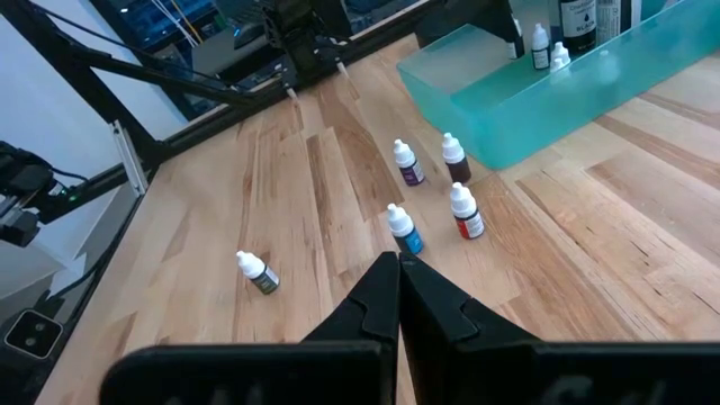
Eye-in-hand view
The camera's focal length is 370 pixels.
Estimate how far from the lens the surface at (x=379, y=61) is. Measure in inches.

25.8 in.

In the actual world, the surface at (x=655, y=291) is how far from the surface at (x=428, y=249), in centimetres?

14.4 cm.

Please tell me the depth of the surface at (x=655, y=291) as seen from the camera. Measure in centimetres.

20.1 cm.

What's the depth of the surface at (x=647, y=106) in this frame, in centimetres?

30.5 cm.

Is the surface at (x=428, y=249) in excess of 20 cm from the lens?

Yep.

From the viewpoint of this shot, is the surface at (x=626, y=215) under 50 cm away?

Yep.

